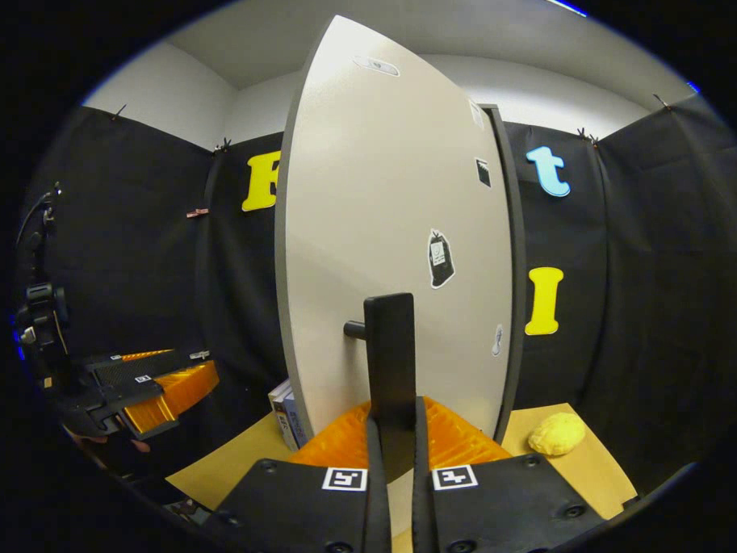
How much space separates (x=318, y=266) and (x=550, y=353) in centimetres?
108.6

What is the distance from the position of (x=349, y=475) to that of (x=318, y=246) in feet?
0.377

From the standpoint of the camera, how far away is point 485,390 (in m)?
0.286

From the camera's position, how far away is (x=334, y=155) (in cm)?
13.8

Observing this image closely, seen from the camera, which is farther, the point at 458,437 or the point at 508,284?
the point at 508,284

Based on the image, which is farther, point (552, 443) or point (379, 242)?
point (552, 443)

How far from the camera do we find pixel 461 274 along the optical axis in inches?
9.04

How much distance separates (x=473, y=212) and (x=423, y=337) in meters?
0.161

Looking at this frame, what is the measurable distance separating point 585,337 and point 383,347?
1.141 metres

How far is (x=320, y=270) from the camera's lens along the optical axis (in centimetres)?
13.1

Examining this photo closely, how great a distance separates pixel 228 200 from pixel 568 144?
143.9 cm

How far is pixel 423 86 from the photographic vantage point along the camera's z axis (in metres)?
0.205

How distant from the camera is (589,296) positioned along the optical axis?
2.530ft

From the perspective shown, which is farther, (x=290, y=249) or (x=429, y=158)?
(x=429, y=158)

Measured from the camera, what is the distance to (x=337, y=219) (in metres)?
0.139

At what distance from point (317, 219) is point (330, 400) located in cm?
11.0

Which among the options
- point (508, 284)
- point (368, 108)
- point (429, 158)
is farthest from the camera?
point (508, 284)

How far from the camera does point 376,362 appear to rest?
0.368 ft

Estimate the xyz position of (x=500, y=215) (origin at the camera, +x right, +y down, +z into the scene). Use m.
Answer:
(0.175, -0.095, 0.309)

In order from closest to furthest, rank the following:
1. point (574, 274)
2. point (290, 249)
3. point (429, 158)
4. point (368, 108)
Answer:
1. point (290, 249)
2. point (368, 108)
3. point (429, 158)
4. point (574, 274)

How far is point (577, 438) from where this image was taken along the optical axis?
1.223 ft

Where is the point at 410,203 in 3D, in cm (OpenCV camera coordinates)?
(3.0, -6.1, 18.2)

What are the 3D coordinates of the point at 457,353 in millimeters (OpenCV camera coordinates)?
(83, 83, 226)
